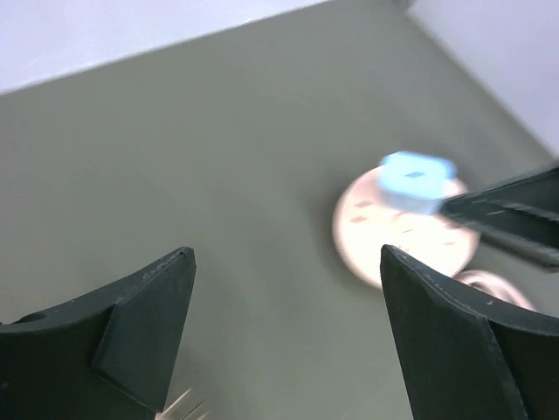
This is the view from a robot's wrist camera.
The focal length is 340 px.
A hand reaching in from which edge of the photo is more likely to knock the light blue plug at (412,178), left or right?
right
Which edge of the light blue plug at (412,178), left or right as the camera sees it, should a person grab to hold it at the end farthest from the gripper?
right
